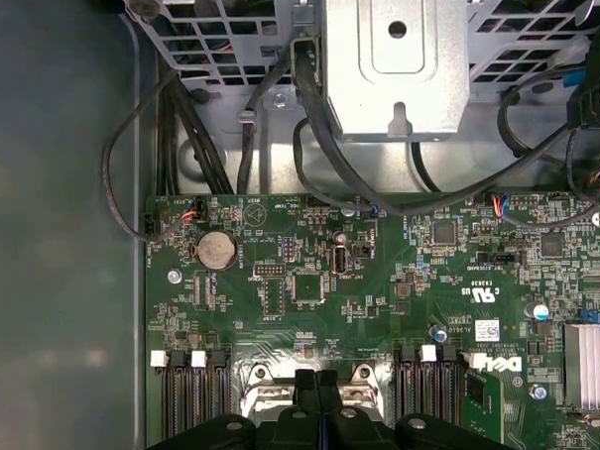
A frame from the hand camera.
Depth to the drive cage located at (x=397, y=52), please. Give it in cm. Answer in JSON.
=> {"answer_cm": 13.4}
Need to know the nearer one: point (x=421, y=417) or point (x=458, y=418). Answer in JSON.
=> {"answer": "point (x=421, y=417)"}
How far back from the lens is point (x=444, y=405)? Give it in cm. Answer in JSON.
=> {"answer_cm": 20.5}
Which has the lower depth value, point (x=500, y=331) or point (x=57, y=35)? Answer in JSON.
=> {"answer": "point (x=57, y=35)"}
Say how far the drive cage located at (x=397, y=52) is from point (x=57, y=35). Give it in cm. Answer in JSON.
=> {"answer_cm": 12.2}
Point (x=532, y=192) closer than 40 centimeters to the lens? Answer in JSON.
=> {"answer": true}
